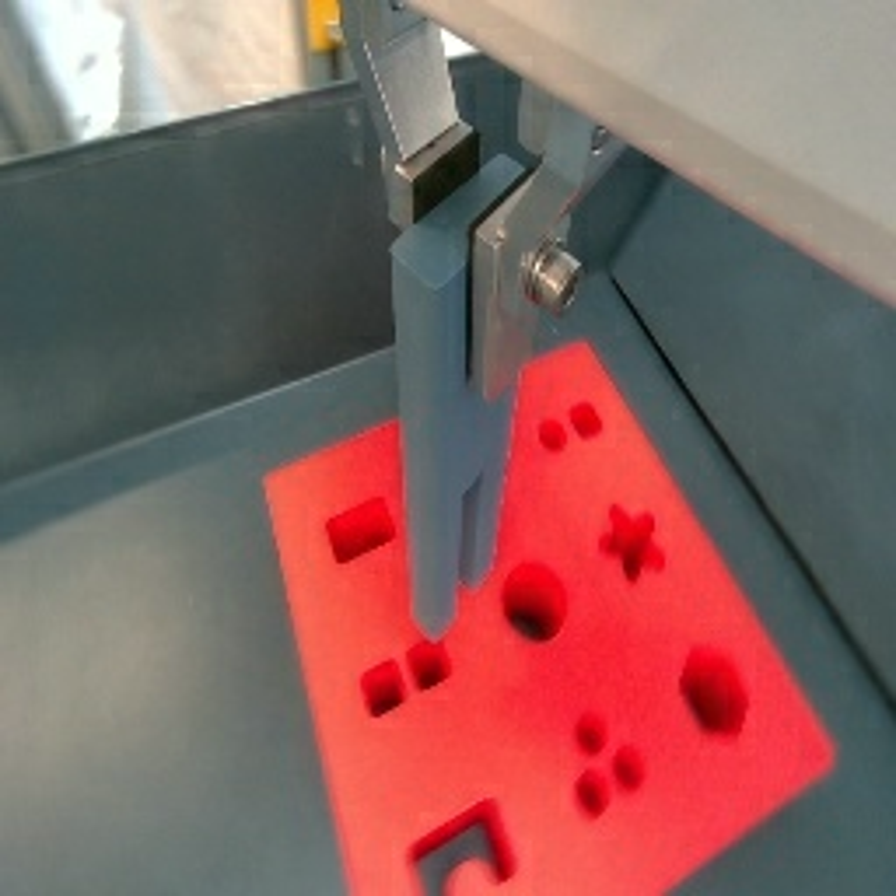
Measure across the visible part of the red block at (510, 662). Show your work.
Real span ~ 23.0 cm
Edge pixels: (319, 743), (726, 573)
Apparent span = sqrt((726 - 319)**2 + (743 - 573)**2) = 441 px
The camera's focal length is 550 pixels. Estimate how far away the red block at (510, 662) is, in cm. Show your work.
Depth = focal length * real span / apparent span = 550 * 23.0 / 441 = 28.7 cm
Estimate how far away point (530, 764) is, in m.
0.258
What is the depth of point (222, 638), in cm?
33.2
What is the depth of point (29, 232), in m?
0.312
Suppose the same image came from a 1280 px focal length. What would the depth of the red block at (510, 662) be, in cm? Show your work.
Depth = focal length * real span / apparent span = 1280 * 23.0 / 441 = 66.8 cm
